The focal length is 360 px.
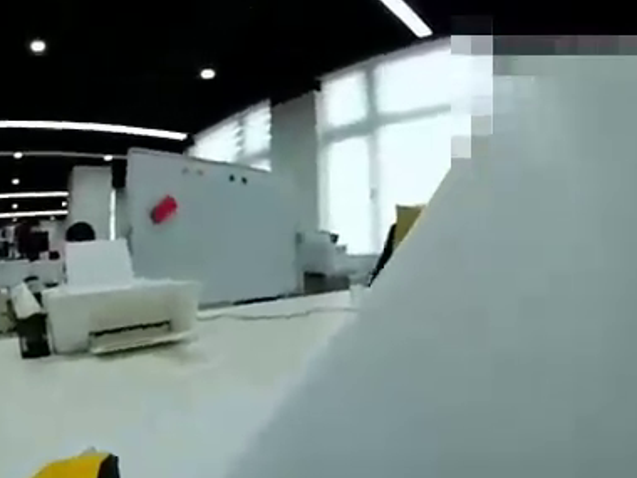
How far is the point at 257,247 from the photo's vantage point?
1.564 m

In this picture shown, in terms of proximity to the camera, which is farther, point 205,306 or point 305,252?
point 305,252

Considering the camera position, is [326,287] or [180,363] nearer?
[180,363]

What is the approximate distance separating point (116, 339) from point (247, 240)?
83.0 centimetres

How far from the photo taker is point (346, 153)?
310.1cm

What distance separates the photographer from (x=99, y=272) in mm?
939

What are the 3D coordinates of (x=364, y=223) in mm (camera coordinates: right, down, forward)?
(389, -131, 2973)

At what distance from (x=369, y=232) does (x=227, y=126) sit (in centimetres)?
245.2

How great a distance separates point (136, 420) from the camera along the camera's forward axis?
1.254 feet

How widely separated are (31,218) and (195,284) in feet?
18.284

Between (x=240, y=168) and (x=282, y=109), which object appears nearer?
(x=240, y=168)

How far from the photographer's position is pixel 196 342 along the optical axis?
807mm

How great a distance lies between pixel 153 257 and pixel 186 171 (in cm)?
36.2

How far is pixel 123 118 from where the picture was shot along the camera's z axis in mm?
3807

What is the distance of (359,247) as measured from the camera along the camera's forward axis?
2999 millimetres

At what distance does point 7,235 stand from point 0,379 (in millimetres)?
5632

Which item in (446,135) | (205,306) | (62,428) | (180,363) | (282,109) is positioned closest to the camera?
(62,428)

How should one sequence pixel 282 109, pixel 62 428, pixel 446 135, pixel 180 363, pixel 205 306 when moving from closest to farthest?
pixel 62 428 → pixel 180 363 → pixel 205 306 → pixel 446 135 → pixel 282 109

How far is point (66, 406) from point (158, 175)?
0.967 metres

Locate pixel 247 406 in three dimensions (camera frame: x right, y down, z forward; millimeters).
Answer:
(-100, 239, 459)

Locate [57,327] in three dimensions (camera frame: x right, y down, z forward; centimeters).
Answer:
(-58.7, 18.0, 62.1)

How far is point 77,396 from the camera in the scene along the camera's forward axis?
43.0 cm

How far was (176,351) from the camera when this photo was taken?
730 millimetres
